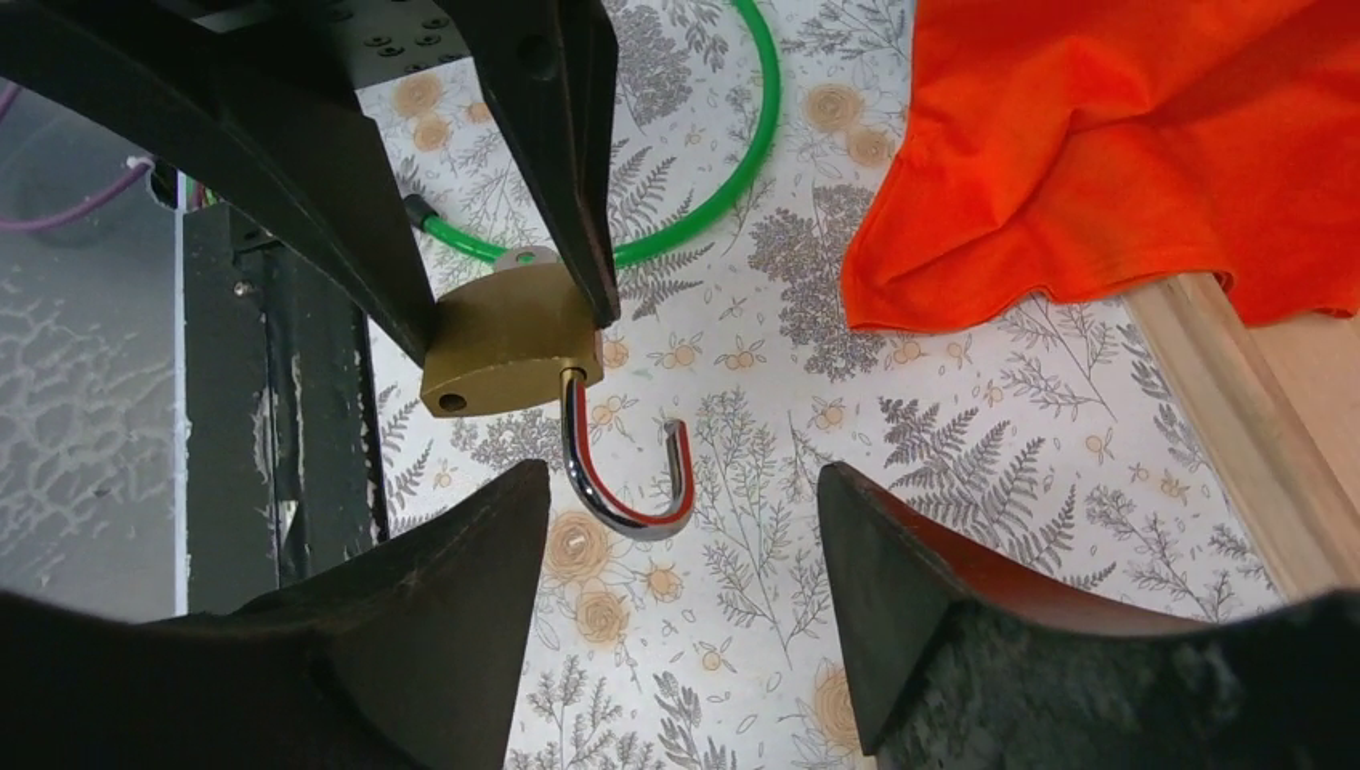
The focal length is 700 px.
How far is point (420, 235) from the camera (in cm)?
47.2
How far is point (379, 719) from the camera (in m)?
0.070
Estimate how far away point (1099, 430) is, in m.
0.373
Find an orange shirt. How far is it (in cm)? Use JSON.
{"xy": [1131, 151], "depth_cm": 36.0}
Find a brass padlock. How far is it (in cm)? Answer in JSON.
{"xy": [517, 336], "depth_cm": 17.9}
